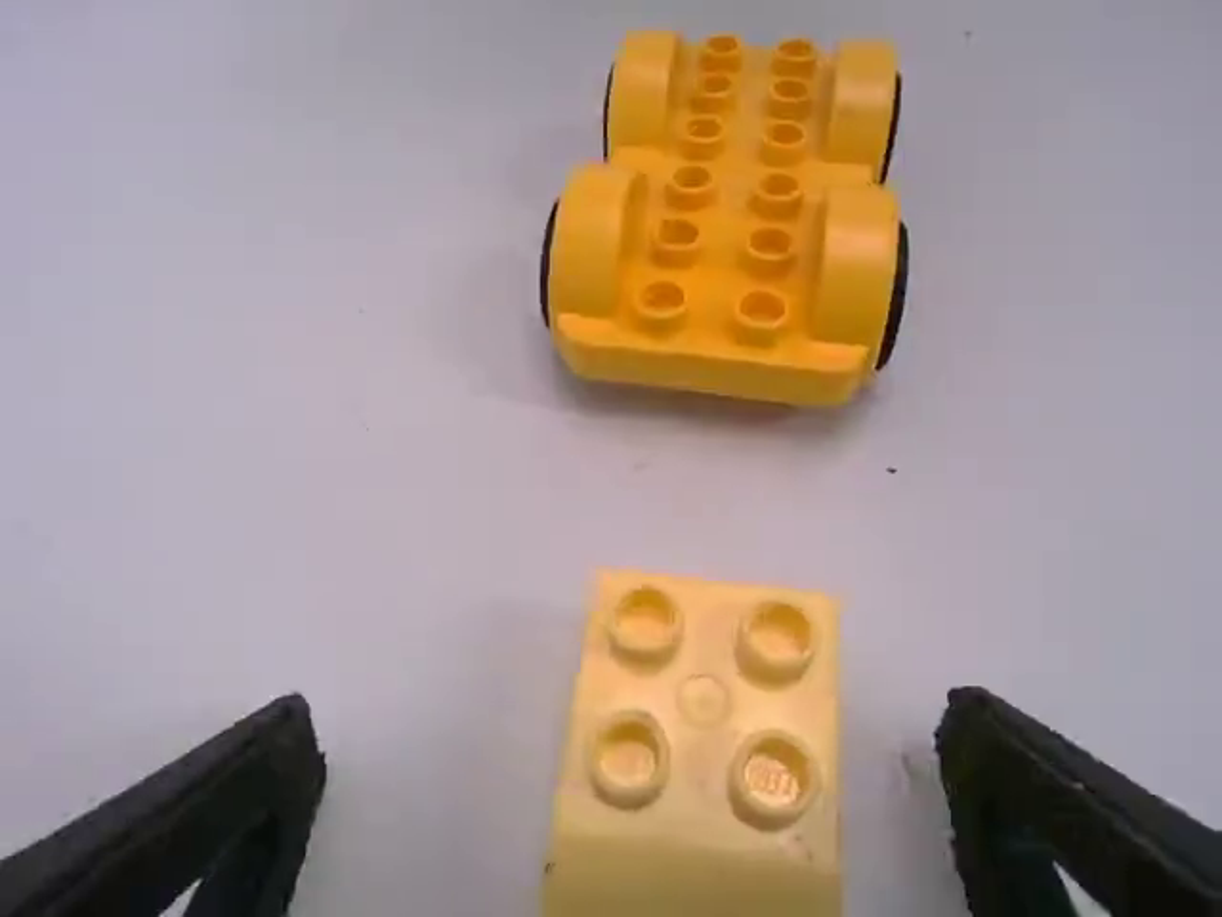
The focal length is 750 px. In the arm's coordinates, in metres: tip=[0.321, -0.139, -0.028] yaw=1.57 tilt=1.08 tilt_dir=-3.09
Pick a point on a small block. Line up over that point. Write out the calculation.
Small block: at (703, 703)
Where the gripper would land: (631, 736)
Gap right in the image ≈ 0.009 m
Gap up in the image ≈ 0.001 m
Image right, in the arm's axes = (cos(yaw), sin(yaw)) = (cos(1.57), sin(1.57)) = (0.001, 1.000)
Image up, in the arm's axes = (-sin(yaw), cos(yaw)) = (-1.000, 0.001)
Move = gap right × image right + gap up × image up = 0.009 × (0.001, 1.000) + 0.001 × (-1.000, 0.001) = (-0.001, 0.009) m
New position = tip + move = (0.321, -0.139) + (-0.001, 0.009) = (0.320, -0.130) m
Length of the move = √((-0.001)² + 0.009²) = 0.009 m
Lined up to begin with (within 0.02 m)? 0.009 < 0.02, so yes
